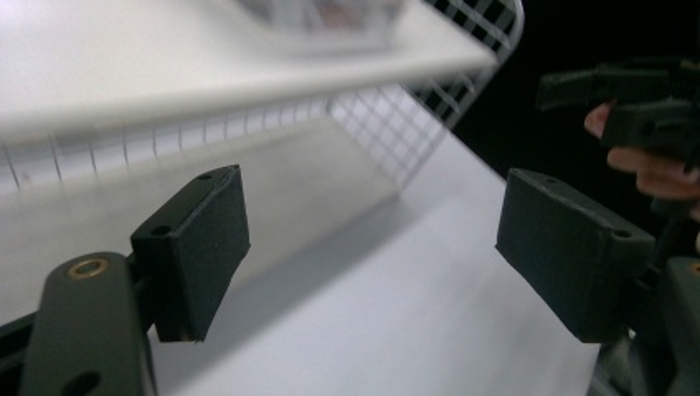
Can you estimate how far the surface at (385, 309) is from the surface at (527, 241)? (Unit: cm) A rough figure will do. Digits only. 26
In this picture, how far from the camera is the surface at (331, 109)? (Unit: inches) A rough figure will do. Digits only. 21
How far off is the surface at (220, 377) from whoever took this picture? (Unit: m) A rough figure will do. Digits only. 0.25
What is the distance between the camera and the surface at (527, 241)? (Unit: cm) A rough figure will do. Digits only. 10
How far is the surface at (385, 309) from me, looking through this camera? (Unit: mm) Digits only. 345
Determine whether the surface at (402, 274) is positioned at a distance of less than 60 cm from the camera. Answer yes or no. Yes
